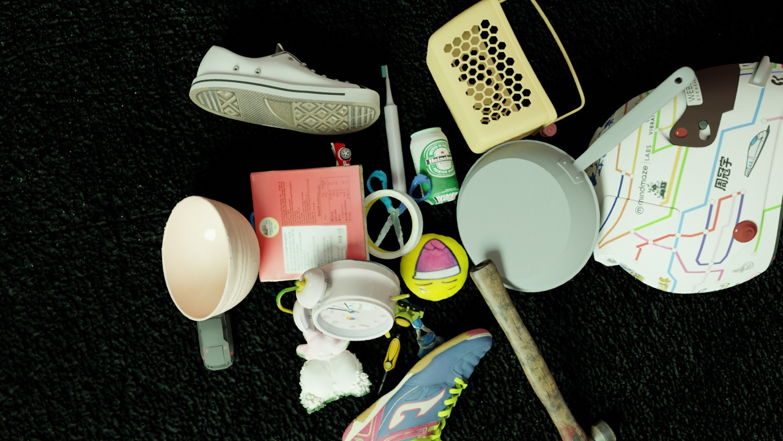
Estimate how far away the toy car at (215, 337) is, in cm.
73.2
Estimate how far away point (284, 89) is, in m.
0.711
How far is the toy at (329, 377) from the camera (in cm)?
74.8
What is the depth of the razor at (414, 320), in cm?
77.8
